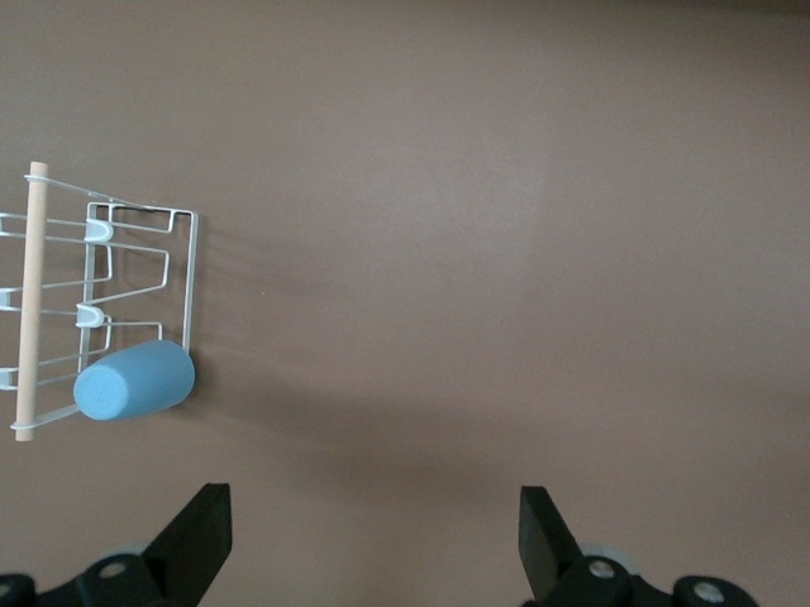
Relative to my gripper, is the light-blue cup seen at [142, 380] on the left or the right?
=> With the gripper as reference, the light-blue cup seen at [142, 380] sits to the left.
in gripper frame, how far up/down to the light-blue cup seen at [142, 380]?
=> The up/down move of the end effector in its own frame that lines it up with the light-blue cup seen at [142, 380] is 0.036 m down.
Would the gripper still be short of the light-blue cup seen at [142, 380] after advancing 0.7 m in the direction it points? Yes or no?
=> no
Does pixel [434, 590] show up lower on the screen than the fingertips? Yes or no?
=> Yes.
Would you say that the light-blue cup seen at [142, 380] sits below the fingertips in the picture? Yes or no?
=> No.
